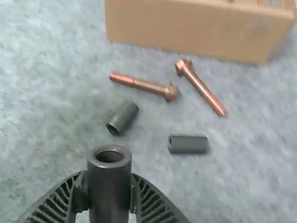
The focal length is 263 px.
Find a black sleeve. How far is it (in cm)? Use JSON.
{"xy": [108, 186], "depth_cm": 11.1}
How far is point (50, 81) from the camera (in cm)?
29.0
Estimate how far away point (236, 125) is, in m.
0.274
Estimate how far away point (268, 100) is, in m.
0.289
